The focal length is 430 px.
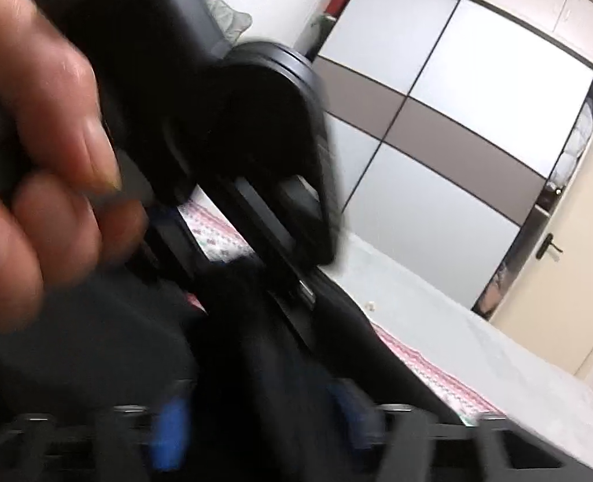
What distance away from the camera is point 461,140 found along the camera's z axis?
1.96 m

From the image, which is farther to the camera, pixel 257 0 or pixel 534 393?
pixel 257 0

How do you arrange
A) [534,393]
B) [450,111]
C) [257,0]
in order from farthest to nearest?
[450,111]
[257,0]
[534,393]

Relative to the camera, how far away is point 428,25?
1972 mm

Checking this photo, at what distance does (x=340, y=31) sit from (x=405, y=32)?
34.4cm

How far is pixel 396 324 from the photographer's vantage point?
661 mm

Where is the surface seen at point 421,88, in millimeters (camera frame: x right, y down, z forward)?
(619, -763, 2001)

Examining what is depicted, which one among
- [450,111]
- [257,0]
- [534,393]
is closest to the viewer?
[534,393]

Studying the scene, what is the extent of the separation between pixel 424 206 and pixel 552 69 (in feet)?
3.33

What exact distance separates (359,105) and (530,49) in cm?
96.6

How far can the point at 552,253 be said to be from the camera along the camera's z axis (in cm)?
216.0

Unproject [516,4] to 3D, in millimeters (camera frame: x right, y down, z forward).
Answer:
(1200, -1313, 1892)

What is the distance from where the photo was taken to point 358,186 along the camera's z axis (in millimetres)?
2122

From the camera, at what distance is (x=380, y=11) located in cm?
204.6

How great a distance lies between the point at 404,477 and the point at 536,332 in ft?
8.37

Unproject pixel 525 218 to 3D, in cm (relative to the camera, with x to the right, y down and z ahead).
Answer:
(109.6, -13.0, 188.2)

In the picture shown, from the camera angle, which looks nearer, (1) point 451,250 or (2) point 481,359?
(2) point 481,359

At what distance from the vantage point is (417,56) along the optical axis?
1999 mm

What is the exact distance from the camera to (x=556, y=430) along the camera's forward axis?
57.5 centimetres

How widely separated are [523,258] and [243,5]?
1707 mm

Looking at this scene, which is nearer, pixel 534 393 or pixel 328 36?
pixel 534 393

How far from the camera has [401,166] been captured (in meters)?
2.05

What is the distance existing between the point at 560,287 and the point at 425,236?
3.080ft
